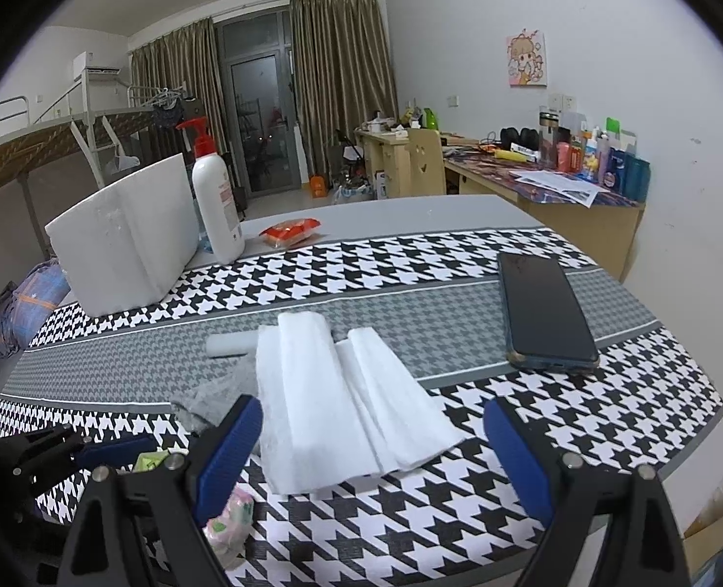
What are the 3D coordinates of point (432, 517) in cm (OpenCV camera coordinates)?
(3.4, 11.0, 11.4)

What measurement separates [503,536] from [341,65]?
4.013 metres

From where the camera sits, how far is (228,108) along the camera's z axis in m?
3.016

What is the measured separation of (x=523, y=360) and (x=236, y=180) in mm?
4038

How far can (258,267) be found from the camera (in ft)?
1.153

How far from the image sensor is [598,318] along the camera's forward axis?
0.709 feet

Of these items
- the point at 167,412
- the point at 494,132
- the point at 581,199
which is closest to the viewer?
the point at 167,412

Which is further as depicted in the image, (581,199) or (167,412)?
(581,199)

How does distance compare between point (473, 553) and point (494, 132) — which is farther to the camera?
point (494, 132)

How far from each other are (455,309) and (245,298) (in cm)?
20.7

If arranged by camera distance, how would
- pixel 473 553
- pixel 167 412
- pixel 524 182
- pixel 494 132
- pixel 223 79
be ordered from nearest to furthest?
1. pixel 473 553
2. pixel 167 412
3. pixel 524 182
4. pixel 494 132
5. pixel 223 79

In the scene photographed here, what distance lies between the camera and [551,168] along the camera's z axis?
2.805ft

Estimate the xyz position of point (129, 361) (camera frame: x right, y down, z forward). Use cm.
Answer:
(-23.6, 6.3, 22.9)

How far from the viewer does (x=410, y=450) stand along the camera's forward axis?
137 mm

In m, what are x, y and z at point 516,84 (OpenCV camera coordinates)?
(0.763, -1.081, 1.086)

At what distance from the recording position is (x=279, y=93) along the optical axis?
10.109ft

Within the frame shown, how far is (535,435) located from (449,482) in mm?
77

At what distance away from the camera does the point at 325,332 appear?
0.623ft

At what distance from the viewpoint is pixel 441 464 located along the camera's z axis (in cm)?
13.9

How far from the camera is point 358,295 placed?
0.279m

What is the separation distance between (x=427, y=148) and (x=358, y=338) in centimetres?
100.0

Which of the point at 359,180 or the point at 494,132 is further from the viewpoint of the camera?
the point at 359,180

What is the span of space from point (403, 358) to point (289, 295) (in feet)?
0.458
